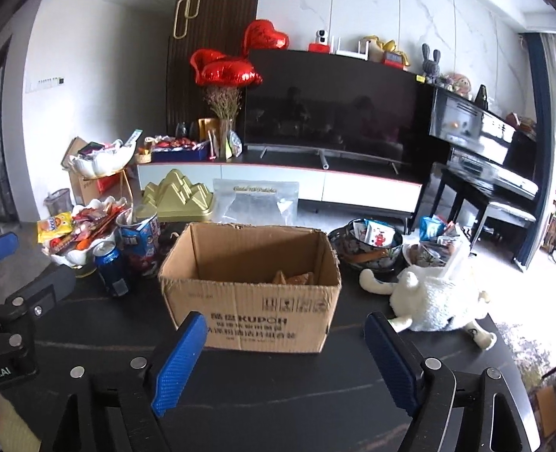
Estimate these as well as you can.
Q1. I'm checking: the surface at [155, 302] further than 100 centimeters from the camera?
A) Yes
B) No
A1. B

